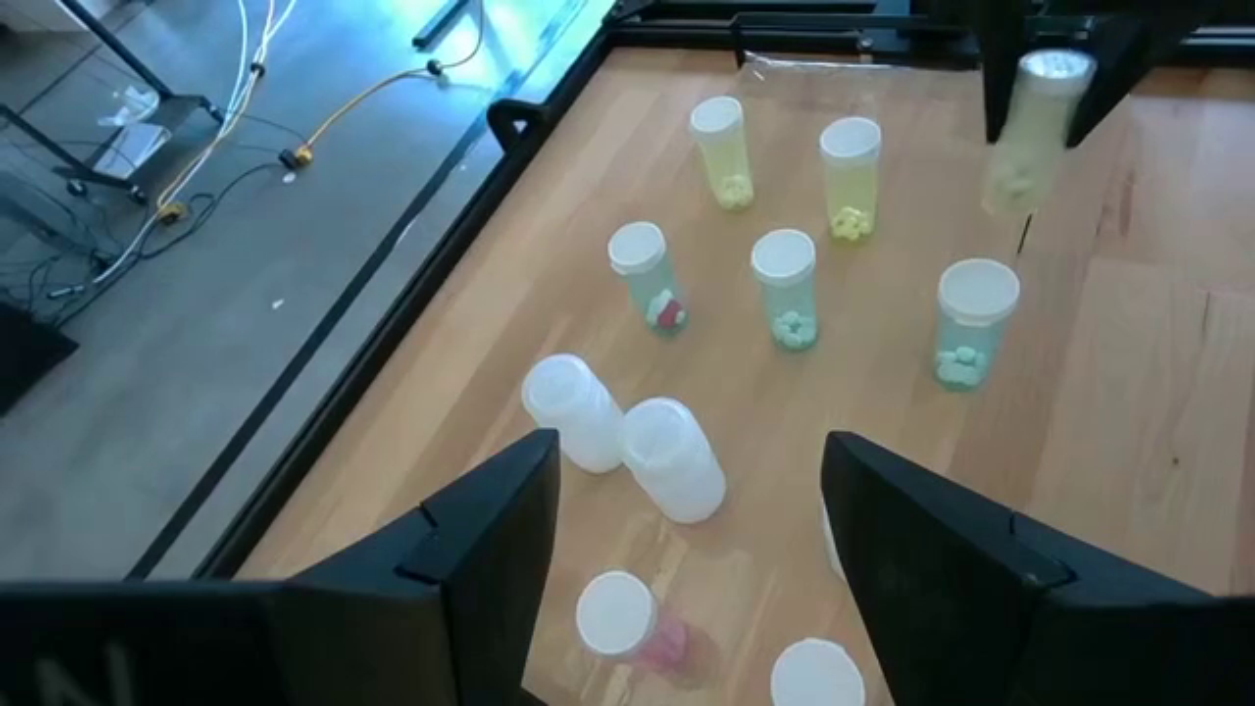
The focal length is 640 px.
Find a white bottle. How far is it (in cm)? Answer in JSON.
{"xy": [669, 457], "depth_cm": 23.6}
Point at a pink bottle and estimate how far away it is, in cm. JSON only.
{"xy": [634, 634], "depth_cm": 20.4}
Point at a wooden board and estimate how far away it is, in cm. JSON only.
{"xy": [1101, 438], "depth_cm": 38.2}
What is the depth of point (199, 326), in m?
2.168
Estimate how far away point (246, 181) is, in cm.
260.6
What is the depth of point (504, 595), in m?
0.077
